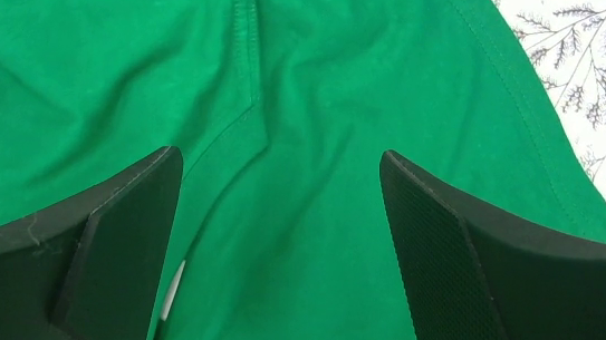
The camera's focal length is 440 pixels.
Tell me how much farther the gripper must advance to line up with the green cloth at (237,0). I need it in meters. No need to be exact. Approximately 0.09 m.
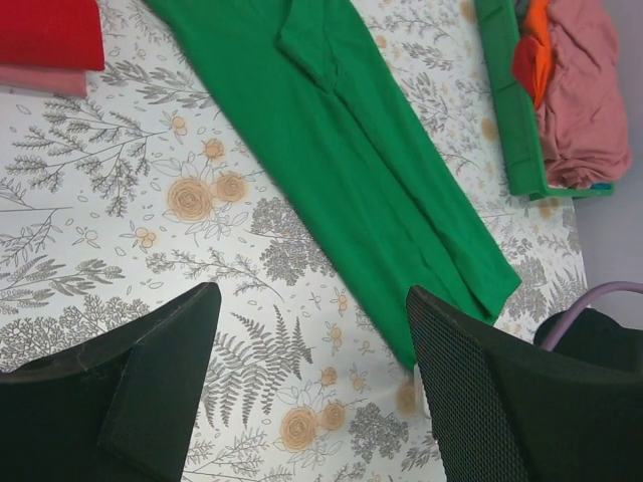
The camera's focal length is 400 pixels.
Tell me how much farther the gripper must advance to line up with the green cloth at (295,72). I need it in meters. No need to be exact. Approximately 0.33 m.
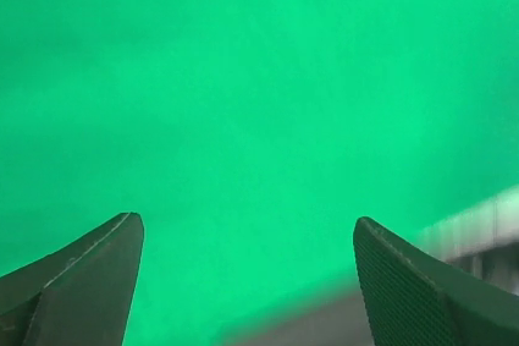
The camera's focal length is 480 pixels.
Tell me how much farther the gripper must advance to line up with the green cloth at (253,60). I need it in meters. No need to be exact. Approximately 0.12 m.
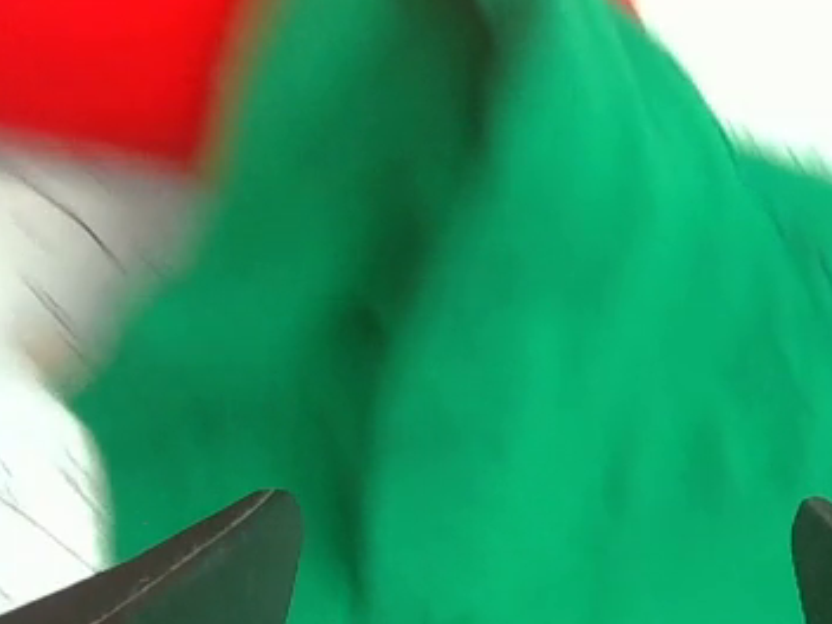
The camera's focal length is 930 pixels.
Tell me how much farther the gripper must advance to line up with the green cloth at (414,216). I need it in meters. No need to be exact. Approximately 0.08 m.
